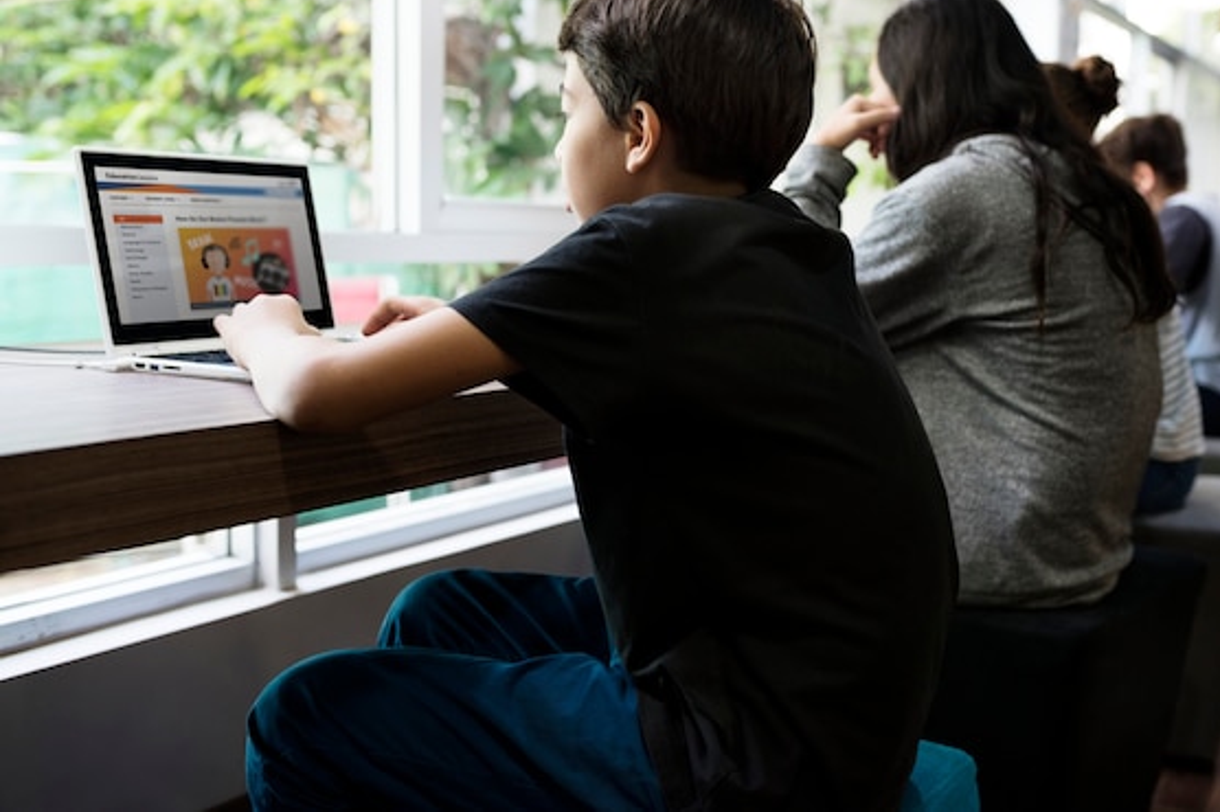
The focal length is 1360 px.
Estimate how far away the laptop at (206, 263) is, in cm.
143.8
